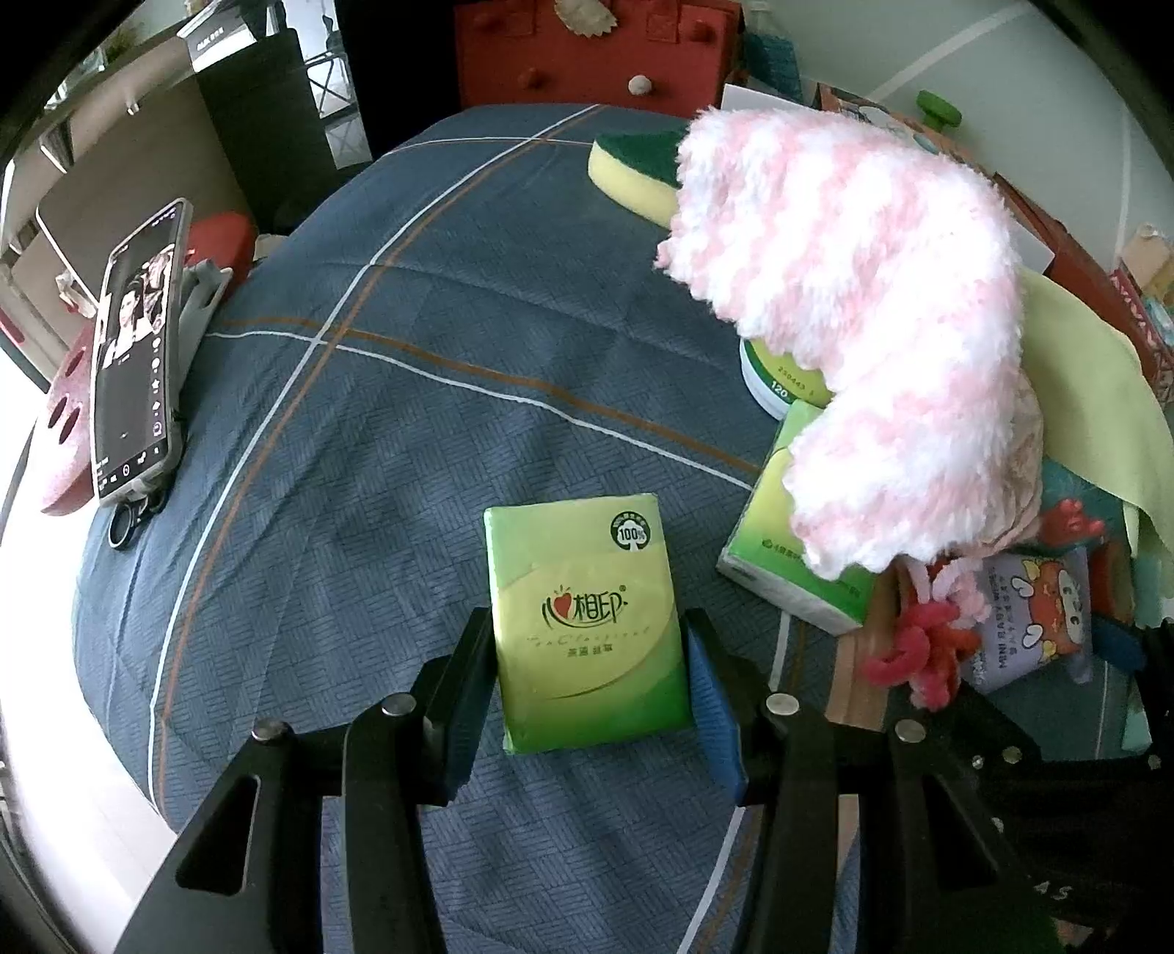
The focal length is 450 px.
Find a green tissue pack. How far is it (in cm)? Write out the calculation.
Position in the image: (580, 584)
Edges: (494, 631), (676, 614)
Size in the image = √((676 - 494)² + (631 - 614)²) = 183 px
Physical size ≈ 4.4 cm
Depth = focal length · physical size / size in the image = 450 · 4.4 / 183 = 10.8 cm
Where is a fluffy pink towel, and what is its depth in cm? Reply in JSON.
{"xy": [866, 253], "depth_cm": 8.0}
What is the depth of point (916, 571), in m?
0.12
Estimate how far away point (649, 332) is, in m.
0.17
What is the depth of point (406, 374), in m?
0.15
